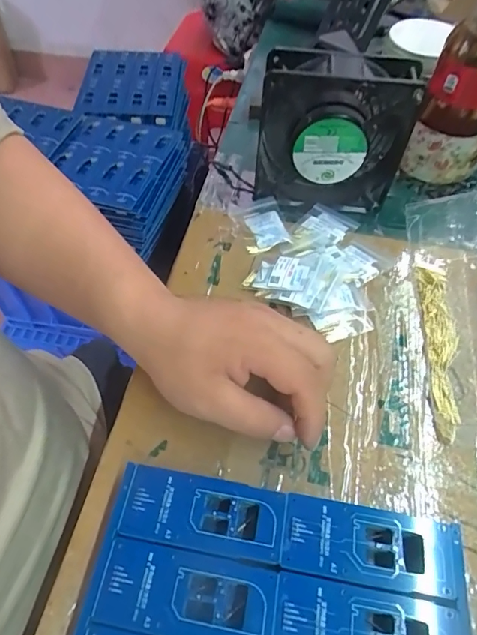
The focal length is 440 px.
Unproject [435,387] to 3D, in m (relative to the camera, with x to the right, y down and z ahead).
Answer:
(0.139, 0.050, 0.310)

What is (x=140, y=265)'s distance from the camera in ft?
1.060

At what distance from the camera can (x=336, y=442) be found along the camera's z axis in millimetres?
287

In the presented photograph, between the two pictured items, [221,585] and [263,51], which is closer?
[221,585]

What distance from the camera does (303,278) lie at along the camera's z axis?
350 millimetres

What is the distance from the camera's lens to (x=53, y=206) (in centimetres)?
32.4

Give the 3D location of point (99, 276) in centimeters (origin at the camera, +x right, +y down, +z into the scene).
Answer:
(-9.4, -2.8, 29.3)

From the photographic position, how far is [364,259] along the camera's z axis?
1.217 ft

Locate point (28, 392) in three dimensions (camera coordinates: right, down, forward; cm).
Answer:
(-14.7, 5.3, 29.9)

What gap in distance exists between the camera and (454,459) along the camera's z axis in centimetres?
28.1

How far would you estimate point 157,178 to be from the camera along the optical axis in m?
0.638

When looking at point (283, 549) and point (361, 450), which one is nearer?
point (283, 549)

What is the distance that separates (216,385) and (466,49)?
0.346 meters

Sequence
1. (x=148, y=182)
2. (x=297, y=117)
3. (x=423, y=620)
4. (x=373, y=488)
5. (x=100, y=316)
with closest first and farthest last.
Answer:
(x=423, y=620) → (x=373, y=488) → (x=100, y=316) → (x=297, y=117) → (x=148, y=182)

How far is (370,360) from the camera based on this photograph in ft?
1.067

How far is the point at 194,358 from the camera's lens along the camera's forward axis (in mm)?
247

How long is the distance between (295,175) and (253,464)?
0.897 ft

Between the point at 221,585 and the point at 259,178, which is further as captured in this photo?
the point at 259,178

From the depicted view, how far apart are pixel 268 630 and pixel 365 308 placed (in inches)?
8.84

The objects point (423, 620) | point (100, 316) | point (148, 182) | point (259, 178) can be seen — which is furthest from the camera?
point (148, 182)

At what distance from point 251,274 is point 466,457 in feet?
0.662

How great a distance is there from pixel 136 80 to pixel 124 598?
31.45 inches

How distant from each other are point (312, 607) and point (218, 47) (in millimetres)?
1296
